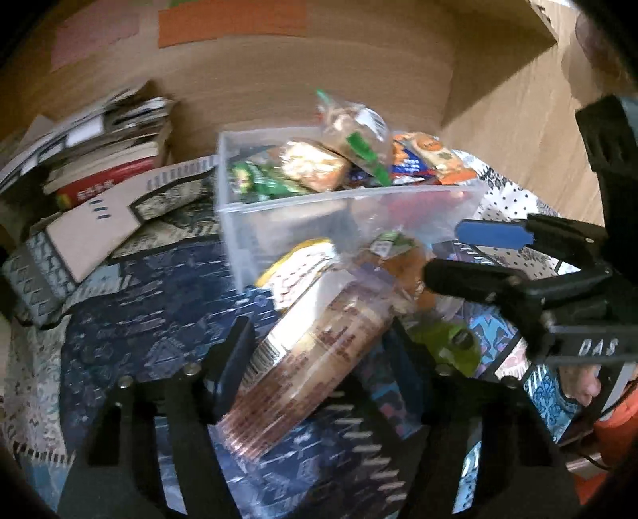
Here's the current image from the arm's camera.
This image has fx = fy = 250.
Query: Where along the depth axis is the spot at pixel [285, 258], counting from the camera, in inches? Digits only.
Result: 6.5
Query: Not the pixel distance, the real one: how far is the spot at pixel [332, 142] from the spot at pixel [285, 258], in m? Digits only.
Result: 0.106
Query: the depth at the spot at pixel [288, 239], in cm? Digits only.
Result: 16.0
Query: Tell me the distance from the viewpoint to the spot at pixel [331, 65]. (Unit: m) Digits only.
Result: 0.281
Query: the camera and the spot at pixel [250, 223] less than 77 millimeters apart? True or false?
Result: False.
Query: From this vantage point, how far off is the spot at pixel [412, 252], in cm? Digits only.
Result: 14.8
